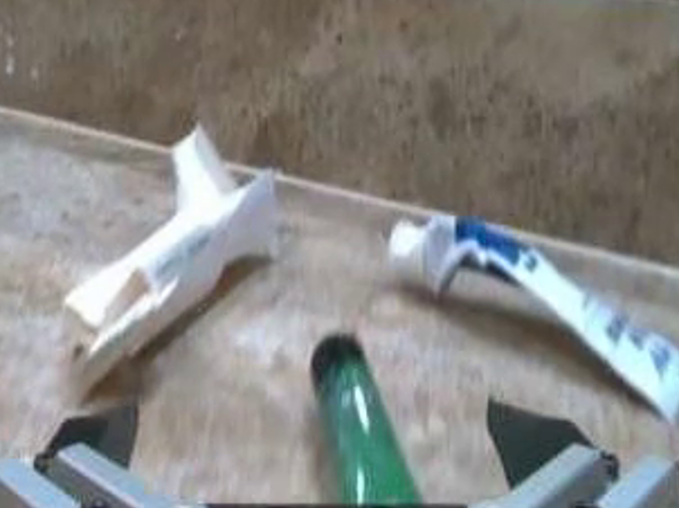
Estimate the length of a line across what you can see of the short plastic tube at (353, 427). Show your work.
Real size ≈ 2.3 cm
Edges: (330, 437), (388, 414)
Size in the image = √((388 - 330)² + (437 - 414)²) = 62 px
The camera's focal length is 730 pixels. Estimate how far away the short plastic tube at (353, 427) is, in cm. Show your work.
Depth = focal length · real size / size in the image = 730 · 2.3 / 62 = 27.1 cm
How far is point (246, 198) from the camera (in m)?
0.393
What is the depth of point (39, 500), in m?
0.129
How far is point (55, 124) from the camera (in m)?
0.631
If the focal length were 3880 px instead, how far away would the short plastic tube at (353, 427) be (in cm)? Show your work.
Depth = focal length · real size / size in the image = 3880 · 2.3 / 62 = 143.9 cm
